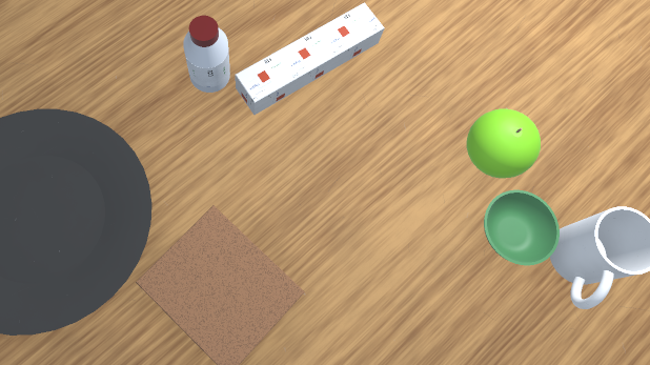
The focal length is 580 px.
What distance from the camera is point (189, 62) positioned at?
61.6cm

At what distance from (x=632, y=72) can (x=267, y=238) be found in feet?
1.67

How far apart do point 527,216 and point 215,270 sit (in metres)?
0.36

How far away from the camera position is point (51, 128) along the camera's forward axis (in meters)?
0.63

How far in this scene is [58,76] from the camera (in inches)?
25.84

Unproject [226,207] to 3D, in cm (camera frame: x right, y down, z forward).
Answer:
(-11.0, 2.8, 64.0)

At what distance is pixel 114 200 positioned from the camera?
2.027 feet

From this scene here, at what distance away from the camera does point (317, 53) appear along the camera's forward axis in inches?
26.17

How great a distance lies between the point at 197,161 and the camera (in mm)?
650

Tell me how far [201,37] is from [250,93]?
9.0 centimetres

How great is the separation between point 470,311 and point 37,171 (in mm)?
498

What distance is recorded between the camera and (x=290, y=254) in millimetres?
635

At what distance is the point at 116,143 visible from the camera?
24.75 inches

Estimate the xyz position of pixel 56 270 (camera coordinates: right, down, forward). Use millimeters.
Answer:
(-283, 93, 594)
